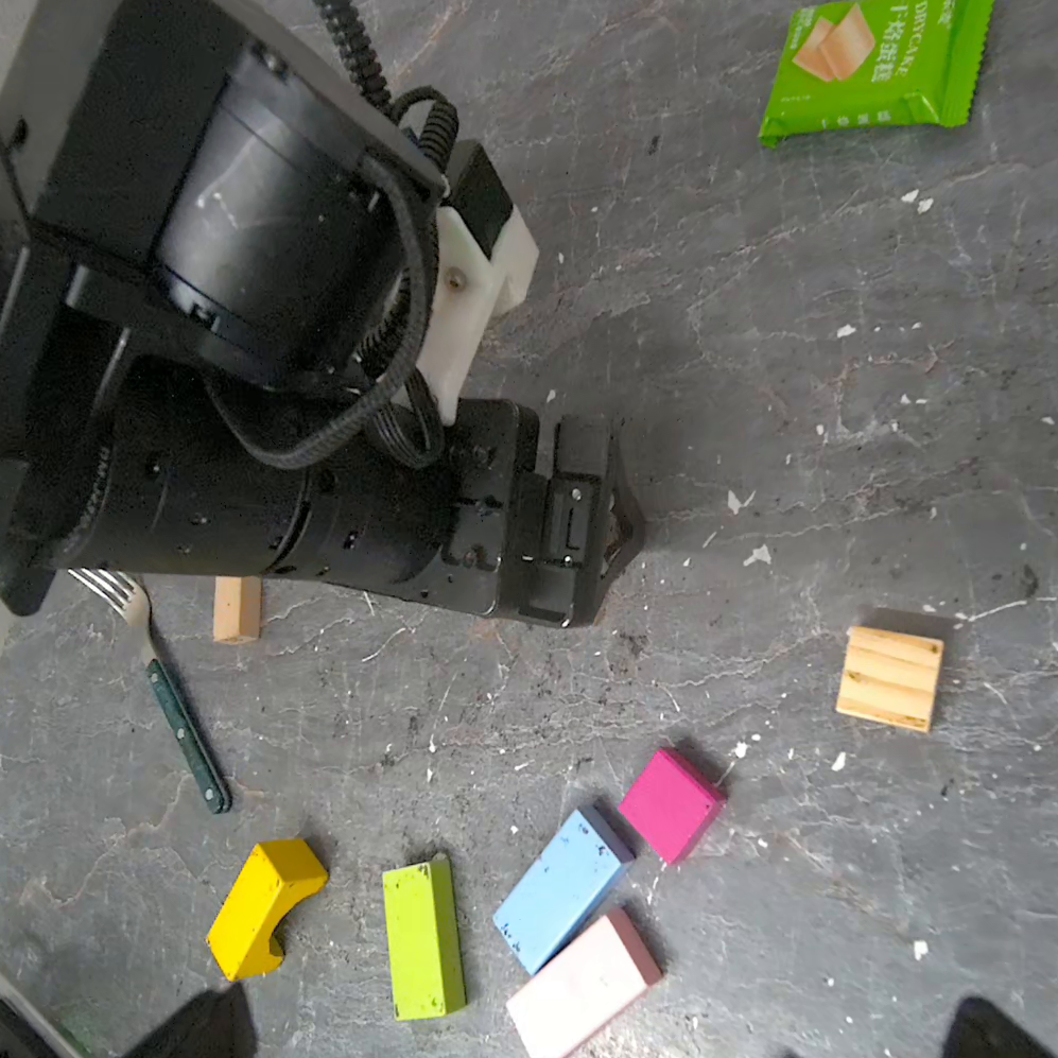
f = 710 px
Looking through the camera, which side of the pink block at (x=597, y=978) does the yellow block at (x=287, y=872) not sit on, right or left? Answer in JSON.
Answer:
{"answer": "right"}
If the robot turns its camera a little to the right, does the green snack packet at (x=881, y=64) move toward the middle of the view? Answer in JSON.
Answer:
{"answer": "yes"}
Which sideways nudge to the pink block at (x=597, y=978) is the risky one with the yellow block at (x=287, y=872) nearby, left or right from the camera's view? Answer in JSON.
Answer:
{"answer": "left"}
